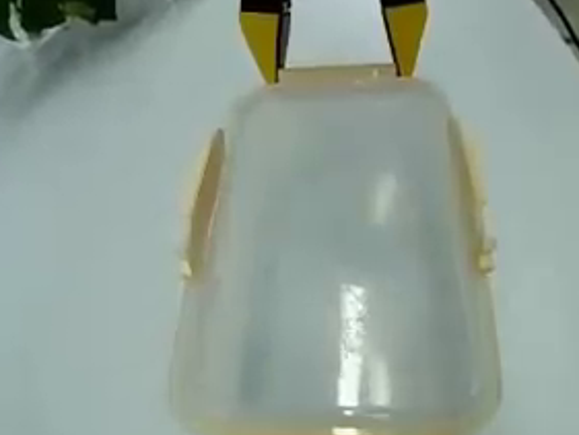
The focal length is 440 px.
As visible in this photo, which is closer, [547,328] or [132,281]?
[547,328]

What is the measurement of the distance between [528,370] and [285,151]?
162mm

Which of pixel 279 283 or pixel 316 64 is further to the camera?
pixel 316 64

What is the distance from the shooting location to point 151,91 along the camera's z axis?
43.4cm

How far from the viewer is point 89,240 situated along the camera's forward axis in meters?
0.320

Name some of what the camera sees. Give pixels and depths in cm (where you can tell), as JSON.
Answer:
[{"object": "white table", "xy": [7, 264], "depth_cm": 33.1}, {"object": "clear plastic food container", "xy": [336, 264]}]

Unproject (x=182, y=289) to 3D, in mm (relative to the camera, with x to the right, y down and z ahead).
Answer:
(-68, 44, 269)

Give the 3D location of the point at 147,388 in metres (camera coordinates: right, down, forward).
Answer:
(-0.086, 0.097, 0.233)

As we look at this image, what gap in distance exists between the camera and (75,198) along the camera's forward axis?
0.357 metres

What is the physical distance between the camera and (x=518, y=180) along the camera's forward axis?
0.867ft

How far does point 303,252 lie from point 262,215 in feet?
0.081

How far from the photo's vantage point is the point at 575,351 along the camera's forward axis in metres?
0.186

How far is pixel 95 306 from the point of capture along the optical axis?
0.278 meters

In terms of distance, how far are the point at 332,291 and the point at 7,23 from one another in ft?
1.842

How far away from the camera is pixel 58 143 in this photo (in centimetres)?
42.5

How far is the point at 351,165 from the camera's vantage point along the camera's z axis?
18.2cm

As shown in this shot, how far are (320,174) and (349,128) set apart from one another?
26 mm

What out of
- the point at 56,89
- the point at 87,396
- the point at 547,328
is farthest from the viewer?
the point at 56,89
